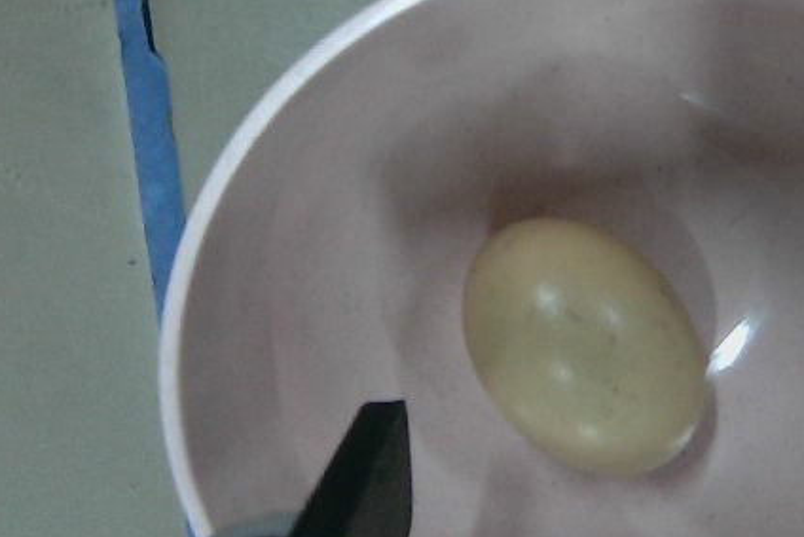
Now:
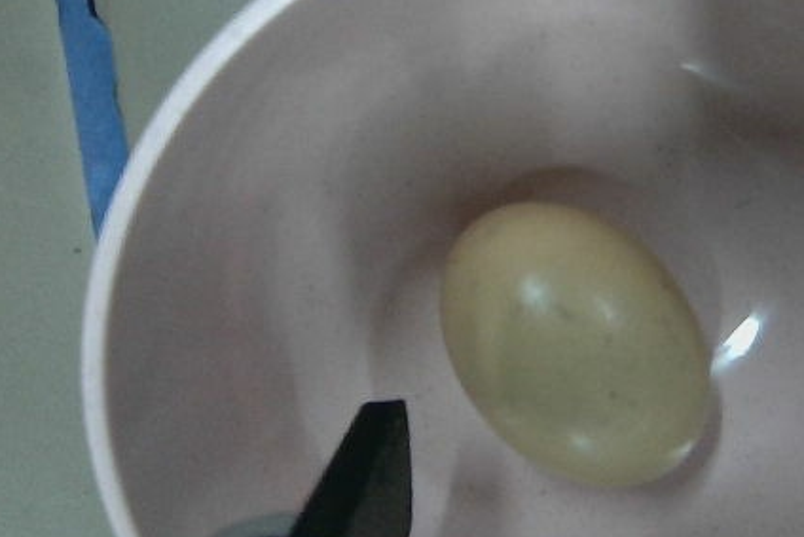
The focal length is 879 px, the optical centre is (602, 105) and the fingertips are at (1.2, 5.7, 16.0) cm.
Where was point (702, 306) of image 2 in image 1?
[698, 311]
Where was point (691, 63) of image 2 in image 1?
[688, 93]
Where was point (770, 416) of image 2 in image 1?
[762, 413]
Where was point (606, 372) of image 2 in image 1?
[611, 370]
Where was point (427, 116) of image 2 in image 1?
[452, 140]
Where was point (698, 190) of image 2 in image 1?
[695, 207]
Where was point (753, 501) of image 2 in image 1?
[747, 492]
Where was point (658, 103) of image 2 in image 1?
[659, 128]
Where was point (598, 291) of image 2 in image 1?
[603, 297]
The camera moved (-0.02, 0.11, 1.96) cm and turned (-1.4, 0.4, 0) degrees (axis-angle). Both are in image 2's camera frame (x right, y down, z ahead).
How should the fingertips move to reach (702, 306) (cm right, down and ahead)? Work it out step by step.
In image 1: (698, 311)
Lens distortion: small, but there's too little parallax to triangulate reliably
Depth ≈ 18.3 cm
Right of the camera = (x − centre x) × depth / focal length = (702 − 602) × 18.3 / 879 = 2.1 cm
Down from the camera = (y − centre y) × depth / focal length = (306 − 105) × 18.3 / 879 = 4.2 cm
Offset = (right, down, depth) − fingertips = (2.1, 4.2, 18.3) − (1.2, 5.7, 16.0) = (0.9, -1.5, 2.3) cm
Would the fingertips close on that exact spot? no
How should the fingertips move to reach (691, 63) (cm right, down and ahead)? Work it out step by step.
In image 1: (688, 93)
Lens distortion: small
With the camera's turn undone = (688, 93) rotated by (1.4, -0.4, 0) degrees = (682, 72)
Disparity in x = 682 − 691 = -9 px, too small to triangulate
Depth ≈ 16.9 cm
Right of the camera = (x − centre x) × depth / focal length = (691 − 602) × 16.9 / 879 = 1.7 cm
Down from the camera = (y − centre y) × depth / focal length = (63 − 105) × 16.9 / 879 = -0.8 cm
Offset = (right, down, depth) − fingertips = (1.7, -0.8, 16.9) − (1.2, 5.7, 16.0) = (0.5, -6.5, 0.9) cm
Would the fingertips close on that exact spot? no
